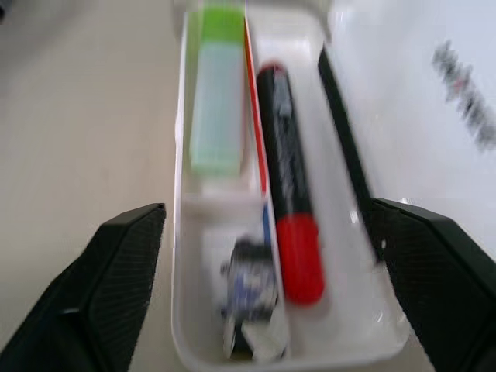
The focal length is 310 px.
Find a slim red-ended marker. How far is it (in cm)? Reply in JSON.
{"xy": [297, 228], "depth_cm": 13.5}
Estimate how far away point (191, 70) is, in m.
0.189
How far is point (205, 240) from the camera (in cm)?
14.1
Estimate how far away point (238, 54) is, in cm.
18.2
